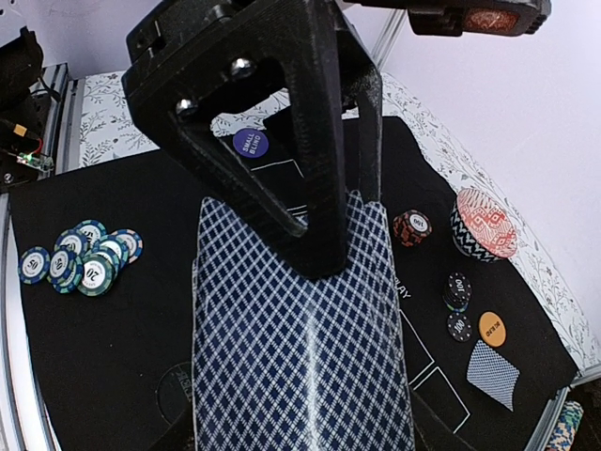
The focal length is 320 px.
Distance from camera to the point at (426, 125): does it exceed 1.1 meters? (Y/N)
N
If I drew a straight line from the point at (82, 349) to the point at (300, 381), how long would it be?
0.25 meters
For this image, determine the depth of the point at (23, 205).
0.25 meters
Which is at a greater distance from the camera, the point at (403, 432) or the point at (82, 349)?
the point at (82, 349)
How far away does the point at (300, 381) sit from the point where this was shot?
0.06 meters
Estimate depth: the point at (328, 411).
0.06 meters
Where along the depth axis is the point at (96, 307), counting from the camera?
0.24 meters
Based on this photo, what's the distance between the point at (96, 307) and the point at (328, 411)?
0.26 meters
